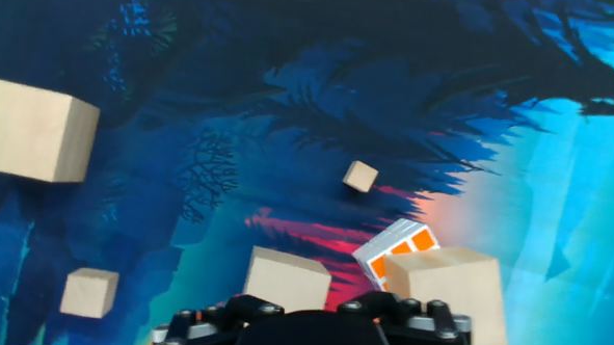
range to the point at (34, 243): 38 centimeters.
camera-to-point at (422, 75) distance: 42 centimeters.
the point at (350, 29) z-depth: 41 centimeters.
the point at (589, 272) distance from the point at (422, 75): 24 centimeters.
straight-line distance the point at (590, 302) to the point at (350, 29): 34 centimeters.
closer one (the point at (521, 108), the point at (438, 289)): The point at (438, 289).
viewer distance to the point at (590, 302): 43 centimeters.
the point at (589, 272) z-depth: 43 centimeters.
